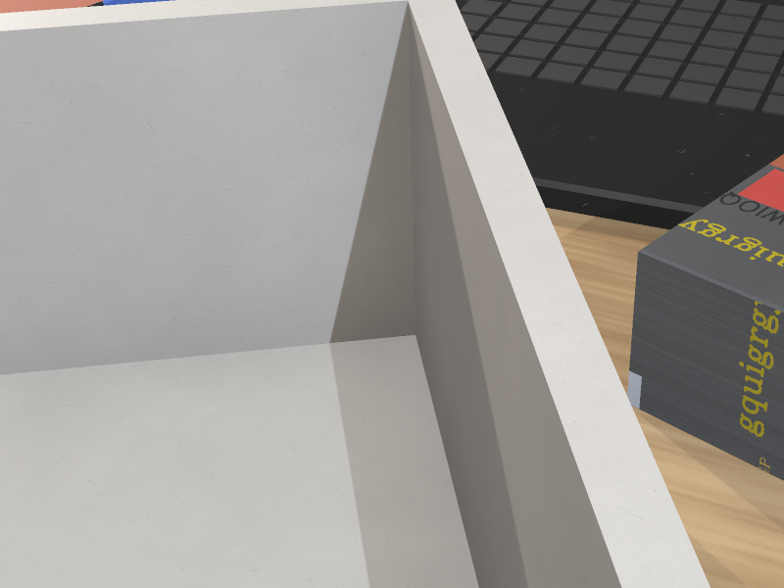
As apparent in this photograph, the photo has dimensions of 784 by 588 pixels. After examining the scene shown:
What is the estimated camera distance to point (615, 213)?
55.2cm

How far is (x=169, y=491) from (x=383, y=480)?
0.062 meters

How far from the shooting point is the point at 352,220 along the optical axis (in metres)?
0.464

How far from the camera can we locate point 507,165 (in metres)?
0.342

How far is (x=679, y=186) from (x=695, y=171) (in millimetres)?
13

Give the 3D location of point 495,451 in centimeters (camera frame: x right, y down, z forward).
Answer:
(2.4, 3.6, 34.2)

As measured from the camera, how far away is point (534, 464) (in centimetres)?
29.3

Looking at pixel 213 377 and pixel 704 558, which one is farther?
pixel 213 377

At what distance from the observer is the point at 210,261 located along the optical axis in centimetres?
46.6

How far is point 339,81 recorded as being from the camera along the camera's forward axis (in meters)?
0.438

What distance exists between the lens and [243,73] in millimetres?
433

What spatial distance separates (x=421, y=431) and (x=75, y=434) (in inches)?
4.14

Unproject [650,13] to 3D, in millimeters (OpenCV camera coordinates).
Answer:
(119, -130, 686)

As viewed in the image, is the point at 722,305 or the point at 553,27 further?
the point at 553,27

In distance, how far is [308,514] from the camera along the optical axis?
419 mm

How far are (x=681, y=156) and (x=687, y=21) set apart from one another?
13.0cm

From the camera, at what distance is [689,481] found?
43.0 centimetres

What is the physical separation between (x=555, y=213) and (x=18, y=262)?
0.206 metres

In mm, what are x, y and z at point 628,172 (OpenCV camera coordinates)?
(89, -46, 561)

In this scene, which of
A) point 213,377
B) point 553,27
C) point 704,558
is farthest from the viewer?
point 553,27

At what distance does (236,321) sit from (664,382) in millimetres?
137

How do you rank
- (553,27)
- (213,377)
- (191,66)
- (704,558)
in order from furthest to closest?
(553,27), (213,377), (191,66), (704,558)

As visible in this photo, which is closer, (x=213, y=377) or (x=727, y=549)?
(x=727, y=549)
